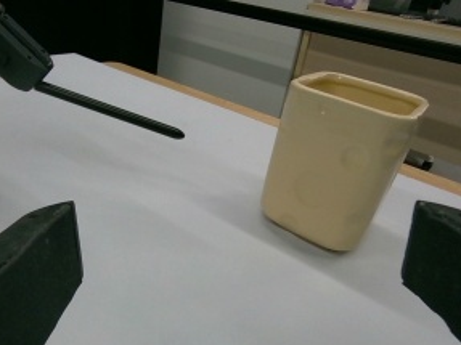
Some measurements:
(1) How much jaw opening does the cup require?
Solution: roughly 8.0 cm
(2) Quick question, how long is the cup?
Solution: roughly 12.9 cm
